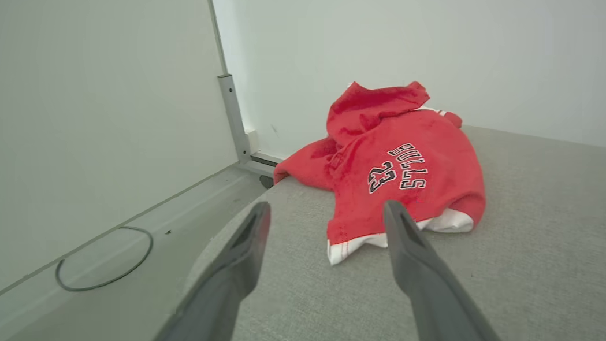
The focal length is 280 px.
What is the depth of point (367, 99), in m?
0.364
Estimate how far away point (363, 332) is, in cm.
20.0
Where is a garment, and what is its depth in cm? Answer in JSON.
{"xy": [399, 166], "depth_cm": 27.4}
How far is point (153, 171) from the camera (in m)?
0.789
